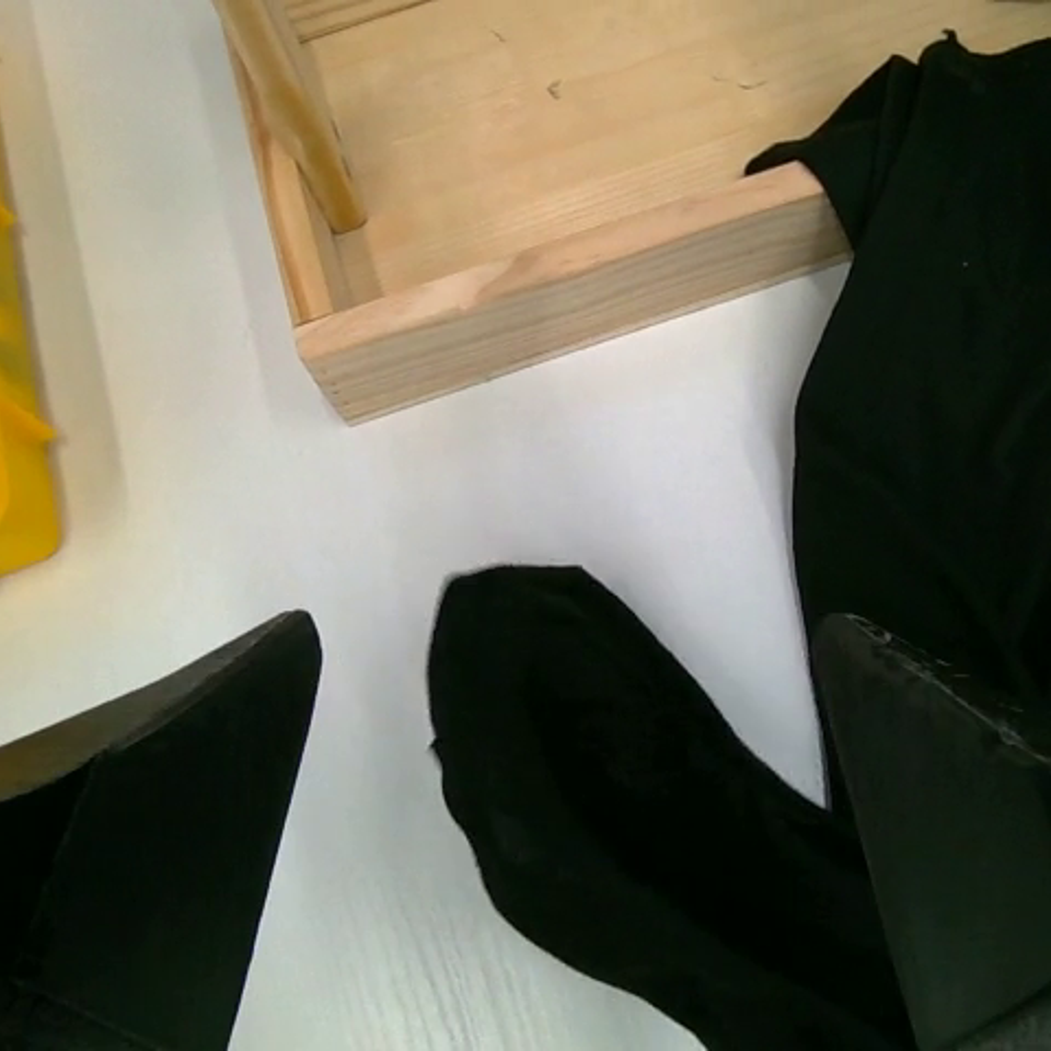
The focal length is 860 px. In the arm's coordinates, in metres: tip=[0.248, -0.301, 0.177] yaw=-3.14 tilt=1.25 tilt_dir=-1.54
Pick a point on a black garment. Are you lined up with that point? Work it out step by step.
Black garment: at (638, 844)
Going straight down, the gripper lands at: (609, 758)
Offset right in the image: about 0.010 m
Offset up in the image: about -0.028 m
Image right, in the arm's axes = (cos(yaw), sin(yaw)) = (cos(-3.14), sin(-3.14)) = (-1.000, -0.002)
Image up, in the arm's axes = (-sin(yaw), cos(yaw)) = (0.002, -1.000)
Move = offset right * image right + offset up * image up = 0.010 * (-1.000, -0.002) + (-0.028) * (0.002, -1.000) = (-0.010, 0.028) m
Target = tip + move = (0.248, -0.301) + (-0.010, 0.028) = (0.238, -0.273) m
Distance to move = sqrt((-0.010)^2 + 0.028^2) = 0.030 m
Lined up (within 0.02 m)? 0.030 >= 0.02, so no
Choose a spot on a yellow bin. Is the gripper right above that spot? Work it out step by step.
Yellow bin: at (1, 526)
Going straight down, the gripper lands at: (609, 758)
Offset right in the image: about -0.228 m
Offset up in the image: about 0.080 m
Image right, in the arm's axes = (cos(yaw), sin(yaw)) = (cos(-3.14), sin(-3.14)) = (-1.000, -0.002)
Image up, in the arm's axes = (-sin(yaw), cos(yaw)) = (0.002, -1.000)
Move = offset right * image right + offset up * image up = -0.228 * (-1.000, -0.002) + 0.080 * (0.002, -1.000) = (0.228, -0.080) m
Target = tip + move = (0.248, -0.301) + (0.228, -0.080) = (0.476, -0.381) m
Distance to move = sqrt(0.228^2 + (-0.080)^2) = 0.242 m
Lined up (within 0.02 m)? 0.242 >= 0.02, so no
